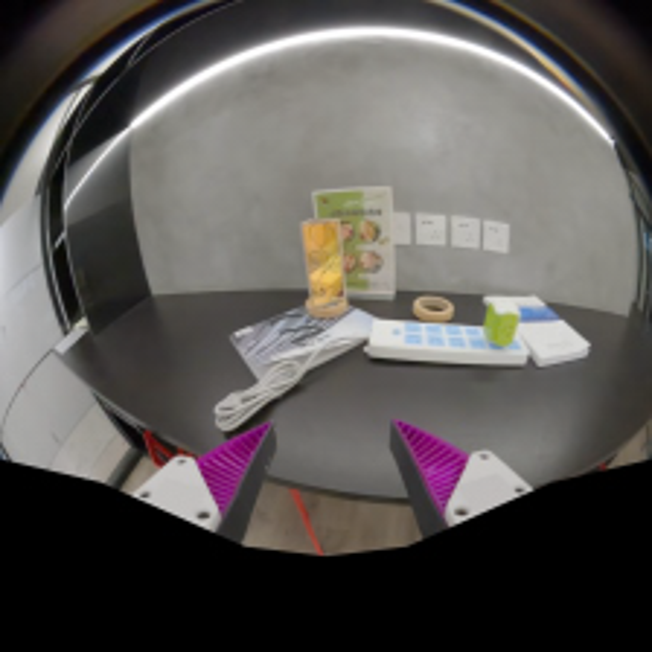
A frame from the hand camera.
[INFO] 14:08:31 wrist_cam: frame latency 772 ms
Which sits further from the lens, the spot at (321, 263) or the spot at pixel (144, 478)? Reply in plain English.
Looks like the spot at pixel (144, 478).

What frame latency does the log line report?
The log line reports a frame latency of 772 ms.

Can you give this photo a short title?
Assorted items on a dark table

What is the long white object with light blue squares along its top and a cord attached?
It looks like a power strip.

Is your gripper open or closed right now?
My gripper is open.

